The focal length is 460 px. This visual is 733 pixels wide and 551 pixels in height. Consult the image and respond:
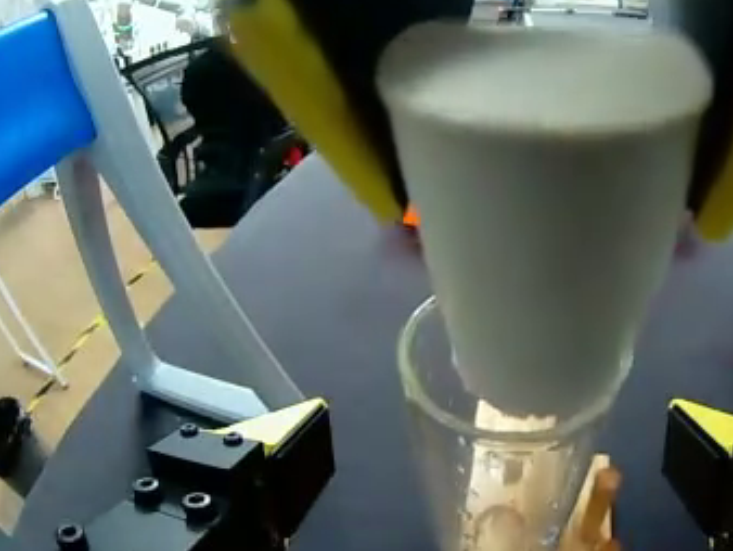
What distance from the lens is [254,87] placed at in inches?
42.36

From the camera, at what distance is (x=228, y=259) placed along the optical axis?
0.48 metres

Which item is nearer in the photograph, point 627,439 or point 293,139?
point 627,439

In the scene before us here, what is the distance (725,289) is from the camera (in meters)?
0.29

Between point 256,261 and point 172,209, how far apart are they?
0.847 feet

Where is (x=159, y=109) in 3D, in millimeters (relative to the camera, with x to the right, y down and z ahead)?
(-650, -463, 1224)

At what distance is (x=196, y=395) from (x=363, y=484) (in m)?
0.13

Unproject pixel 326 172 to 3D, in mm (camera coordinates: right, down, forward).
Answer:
(-56, -133, 599)

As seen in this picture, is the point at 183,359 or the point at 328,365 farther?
the point at 183,359

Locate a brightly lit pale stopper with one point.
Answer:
(543,218)

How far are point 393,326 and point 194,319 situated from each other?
0.19 metres

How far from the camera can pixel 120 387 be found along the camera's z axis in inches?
13.65

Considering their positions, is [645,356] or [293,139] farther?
[293,139]

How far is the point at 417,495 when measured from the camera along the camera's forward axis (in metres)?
0.24

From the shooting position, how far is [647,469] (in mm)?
210

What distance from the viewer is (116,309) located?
0.29m

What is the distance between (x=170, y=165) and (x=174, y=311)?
3.380 ft

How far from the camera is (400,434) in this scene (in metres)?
0.28

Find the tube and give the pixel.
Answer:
(493, 532)
